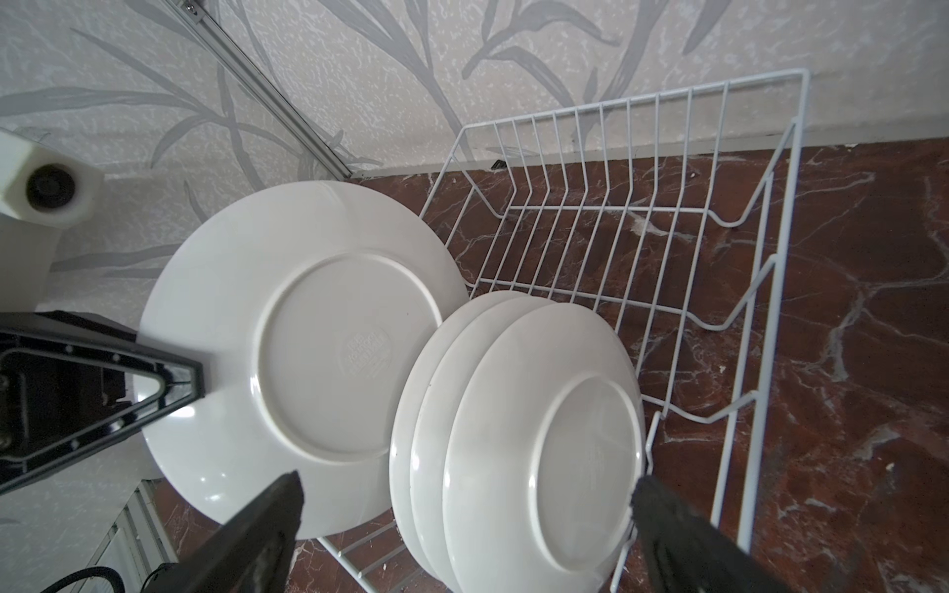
Is the dish rack @ x=591, y=211 right of the gripper or left of it? right
Is the round plate @ x=545, y=443 right of the gripper or left of it? right
Sideways adjustment for the smaller plate @ x=443, y=338? In centimetres, please. Roughly 1.0 cm to the left.
What advance is still needed to bring the fingertips level with the dish rack @ x=591, y=211? In centimetres, please. Roughly 36.8 cm.
What distance is the smaller plate @ x=443, y=338 from the camera at? In centimetres, please. Somewhere near 21.0 cm.
How far ahead of the fingertips, in the direction they point, is the round plate @ x=545, y=443? In centimetres, please. It's 7.1 cm.
